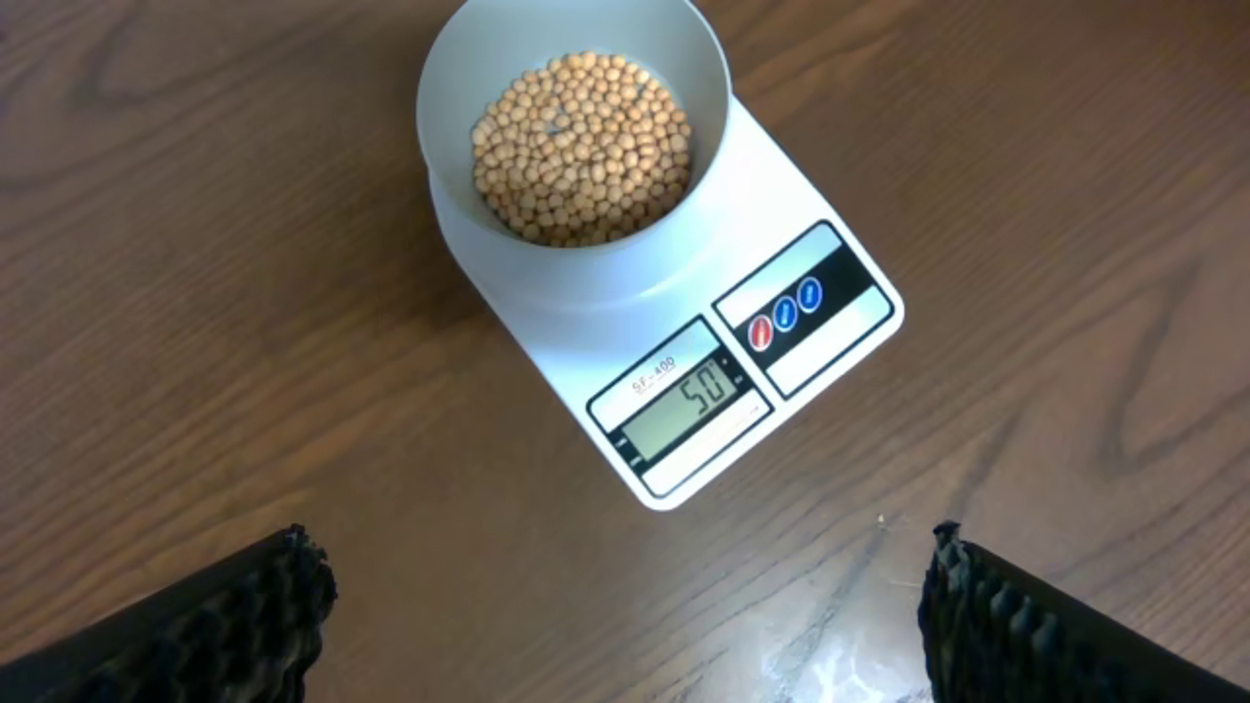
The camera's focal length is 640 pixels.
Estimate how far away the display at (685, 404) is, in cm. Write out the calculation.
Real size ≈ 5.2 cm
Edge pixels: (635, 444), (726, 373)
Size in the image = sqrt((726 - 635)^2 + (444 - 373)^2) = 115 px
Distance = focal length * real size / size in the image = 640 * 5.2 / 115 = 28.9 cm
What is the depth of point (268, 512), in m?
0.303
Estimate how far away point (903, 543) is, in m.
0.290
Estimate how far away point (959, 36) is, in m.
0.324
